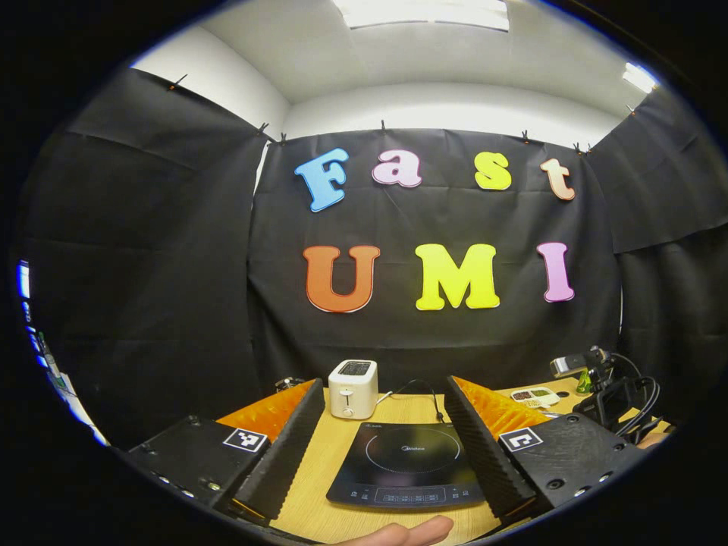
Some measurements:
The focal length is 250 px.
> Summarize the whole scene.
A two-jawed gripper reaches over a light wooden table that holds a black cooktop and a small white appliance. Black curtains surround the workspace, and part of a person's hand shows at the bottom edge.
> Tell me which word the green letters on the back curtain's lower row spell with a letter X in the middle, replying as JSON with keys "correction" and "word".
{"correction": "The lower row has no X; its middle letter is a yellow M, and the letters are not all green.", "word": "UMI"}
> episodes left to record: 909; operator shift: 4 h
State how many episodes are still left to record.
909 episodes
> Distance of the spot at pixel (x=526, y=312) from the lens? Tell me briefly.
About 824 mm.
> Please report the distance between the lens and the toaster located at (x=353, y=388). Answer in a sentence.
It's about 592 mm away.
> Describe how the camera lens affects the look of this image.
The wide fisheye lens bends straight lines and leaves dark, rounded borders around the view.
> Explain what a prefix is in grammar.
A prefix is a group of letters added to the start of a word to change its meaning, like "un" in "unhappy".
